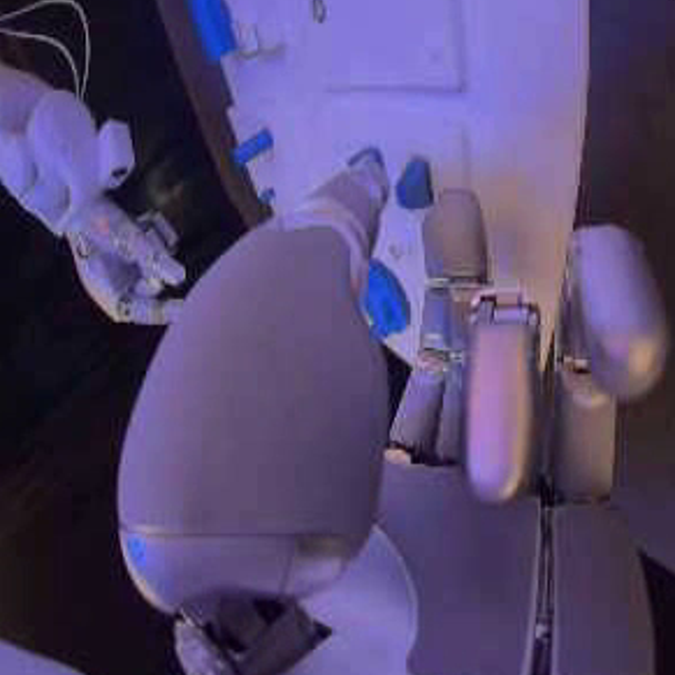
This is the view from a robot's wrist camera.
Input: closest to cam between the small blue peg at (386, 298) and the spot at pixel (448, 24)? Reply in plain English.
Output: The nearer one is the spot at pixel (448, 24).
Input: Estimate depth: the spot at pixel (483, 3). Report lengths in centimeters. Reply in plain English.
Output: It's about 8.1 cm away.
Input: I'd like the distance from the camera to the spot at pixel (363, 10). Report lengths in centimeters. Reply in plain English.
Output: The camera is 11.8 cm from the spot at pixel (363, 10).
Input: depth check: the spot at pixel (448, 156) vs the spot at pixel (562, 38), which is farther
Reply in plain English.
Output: The more distant is the spot at pixel (448, 156).
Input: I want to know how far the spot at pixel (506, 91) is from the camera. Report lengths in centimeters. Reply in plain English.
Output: 9.7 cm or so.
